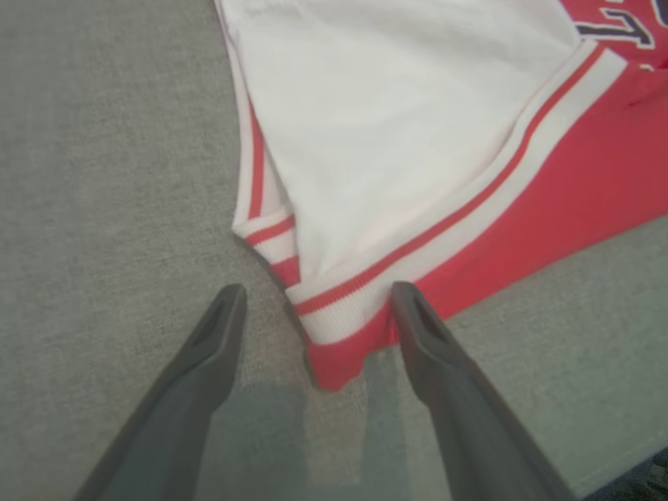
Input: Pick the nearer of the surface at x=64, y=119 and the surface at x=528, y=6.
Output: the surface at x=64, y=119
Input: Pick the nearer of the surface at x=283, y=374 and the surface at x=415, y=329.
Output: the surface at x=415, y=329
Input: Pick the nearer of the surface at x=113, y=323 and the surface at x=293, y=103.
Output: the surface at x=113, y=323
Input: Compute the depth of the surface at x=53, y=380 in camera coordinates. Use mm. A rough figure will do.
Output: 98 mm
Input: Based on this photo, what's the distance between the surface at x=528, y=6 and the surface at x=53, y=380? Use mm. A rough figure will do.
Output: 204 mm
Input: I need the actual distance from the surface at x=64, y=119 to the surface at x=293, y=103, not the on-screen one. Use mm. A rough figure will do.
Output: 74 mm
